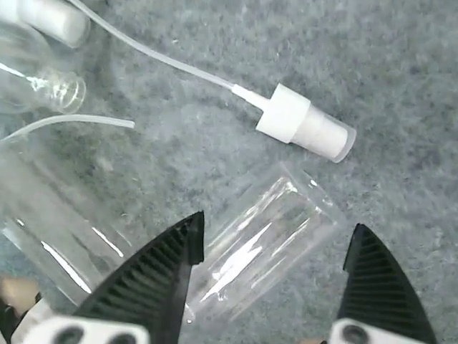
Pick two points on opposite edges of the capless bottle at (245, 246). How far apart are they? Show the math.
True size ~ 5.0 cm
Edge pixels: (219, 215), (276, 283)
Size in pixels = sqrt((276 - 219)**2 + (283 - 215)**2) = 89 px
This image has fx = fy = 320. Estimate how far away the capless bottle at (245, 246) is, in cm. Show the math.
Distance from the camera = focal length * true size / size in pixels = 320 * 5.0 / 89 = 18.0 cm
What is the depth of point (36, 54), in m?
0.167
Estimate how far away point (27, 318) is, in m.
0.189
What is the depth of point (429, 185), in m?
0.157
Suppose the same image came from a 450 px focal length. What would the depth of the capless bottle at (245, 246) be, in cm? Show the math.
Distance from the camera = focal length * true size / size in pixels = 450 * 5.0 / 89 = 25.3 cm
